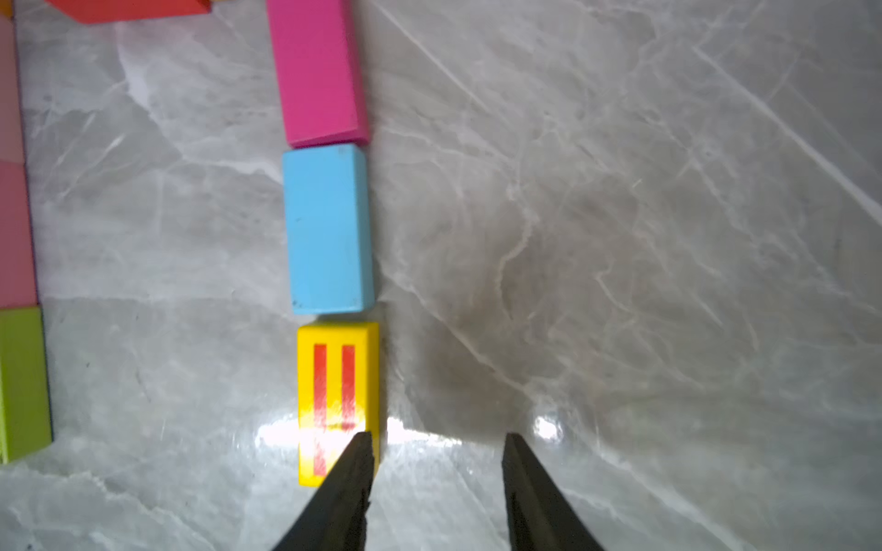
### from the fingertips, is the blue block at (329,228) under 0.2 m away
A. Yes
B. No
A

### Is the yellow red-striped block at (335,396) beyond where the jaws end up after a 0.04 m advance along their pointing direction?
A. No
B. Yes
A

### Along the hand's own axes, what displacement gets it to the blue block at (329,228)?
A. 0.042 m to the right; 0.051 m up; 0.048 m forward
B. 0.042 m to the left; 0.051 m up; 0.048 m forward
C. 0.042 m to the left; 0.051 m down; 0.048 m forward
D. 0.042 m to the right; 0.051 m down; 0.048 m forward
B

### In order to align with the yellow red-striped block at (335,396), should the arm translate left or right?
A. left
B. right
A

